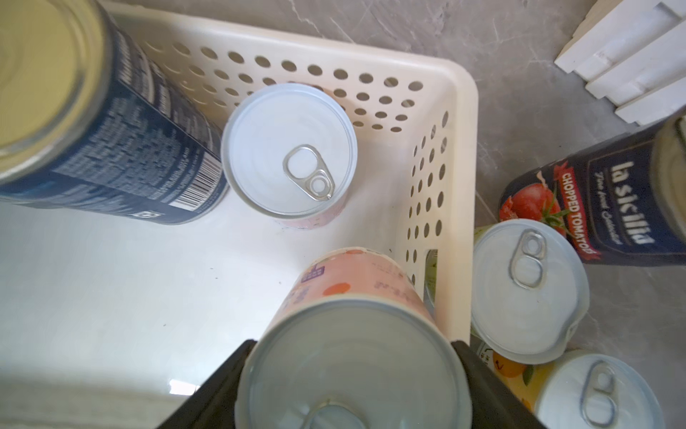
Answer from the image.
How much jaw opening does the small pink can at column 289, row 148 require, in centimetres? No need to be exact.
8cm.
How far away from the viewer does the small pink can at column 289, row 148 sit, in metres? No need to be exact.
0.14m.
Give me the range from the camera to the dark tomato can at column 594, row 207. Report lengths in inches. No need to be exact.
5in.
